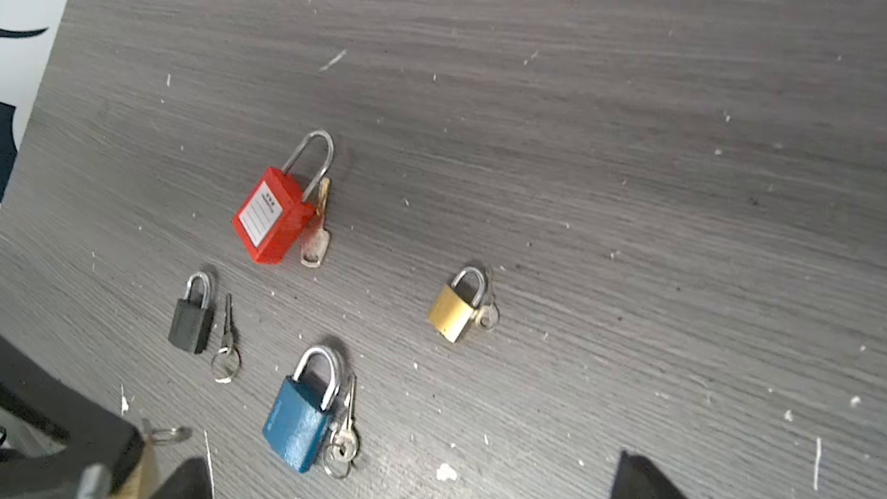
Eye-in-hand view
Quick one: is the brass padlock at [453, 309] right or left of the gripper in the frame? Right
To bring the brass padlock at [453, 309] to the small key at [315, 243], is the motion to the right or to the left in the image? Left
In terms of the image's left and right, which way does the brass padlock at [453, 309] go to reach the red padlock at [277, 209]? Left
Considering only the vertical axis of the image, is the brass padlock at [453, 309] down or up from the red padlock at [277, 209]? Down
